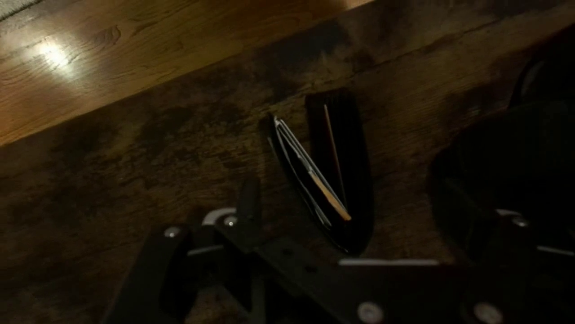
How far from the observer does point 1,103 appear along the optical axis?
1.125m

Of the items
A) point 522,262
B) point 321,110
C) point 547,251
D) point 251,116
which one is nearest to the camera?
point 522,262

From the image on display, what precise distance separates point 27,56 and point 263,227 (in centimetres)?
120.6

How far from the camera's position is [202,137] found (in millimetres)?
306

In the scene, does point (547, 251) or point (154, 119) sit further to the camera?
point (154, 119)

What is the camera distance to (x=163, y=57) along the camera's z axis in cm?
105.2

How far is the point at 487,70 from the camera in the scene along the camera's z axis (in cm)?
27.9

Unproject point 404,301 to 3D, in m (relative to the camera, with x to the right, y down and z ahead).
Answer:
(0.029, 0.035, 0.082)

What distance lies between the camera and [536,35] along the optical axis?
0.271 metres

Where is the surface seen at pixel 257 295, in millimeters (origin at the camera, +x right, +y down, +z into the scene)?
(-10, 40, 99)

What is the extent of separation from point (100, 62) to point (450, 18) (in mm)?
1111

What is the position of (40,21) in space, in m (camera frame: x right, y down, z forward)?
(-0.799, -0.453, 1.059)

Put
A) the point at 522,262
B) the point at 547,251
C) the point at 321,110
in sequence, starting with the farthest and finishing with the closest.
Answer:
the point at 321,110 > the point at 547,251 > the point at 522,262

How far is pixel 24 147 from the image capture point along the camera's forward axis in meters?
0.319

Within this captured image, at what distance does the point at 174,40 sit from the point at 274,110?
886 millimetres

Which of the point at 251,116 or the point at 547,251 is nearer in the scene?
the point at 547,251

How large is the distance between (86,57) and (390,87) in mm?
1117

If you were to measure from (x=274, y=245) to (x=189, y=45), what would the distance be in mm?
1069

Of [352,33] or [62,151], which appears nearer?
[352,33]

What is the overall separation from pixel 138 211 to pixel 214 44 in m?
0.827

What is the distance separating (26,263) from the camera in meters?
0.344

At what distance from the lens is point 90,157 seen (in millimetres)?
316

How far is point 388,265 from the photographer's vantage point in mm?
97
